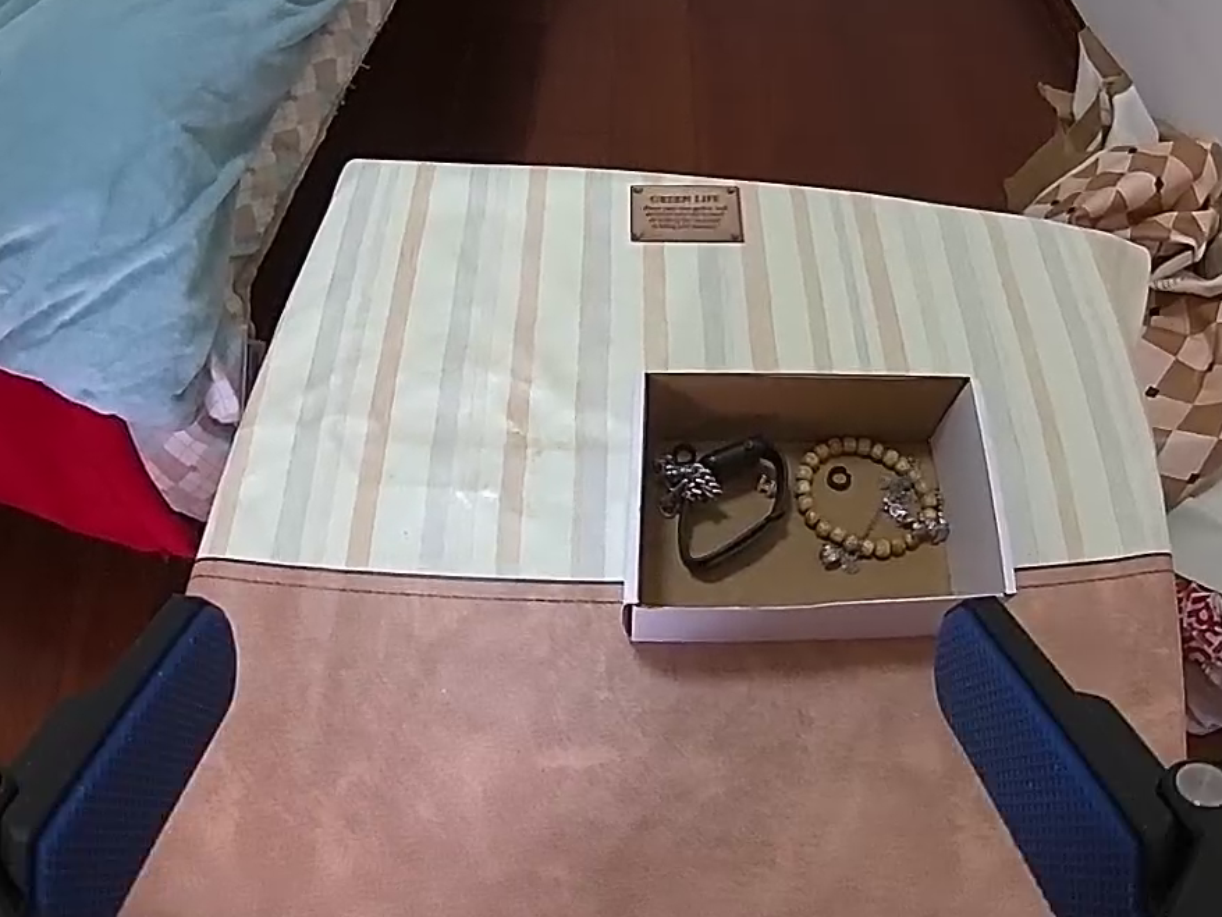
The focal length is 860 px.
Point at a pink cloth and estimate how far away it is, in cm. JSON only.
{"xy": [617, 885], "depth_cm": 34.7}
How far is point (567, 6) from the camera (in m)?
1.45
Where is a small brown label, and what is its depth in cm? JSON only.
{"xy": [686, 213], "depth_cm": 56.8}
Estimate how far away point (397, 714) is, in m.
0.40
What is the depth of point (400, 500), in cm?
46.4
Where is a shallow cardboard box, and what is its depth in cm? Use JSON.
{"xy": [784, 624], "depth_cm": 37.4}
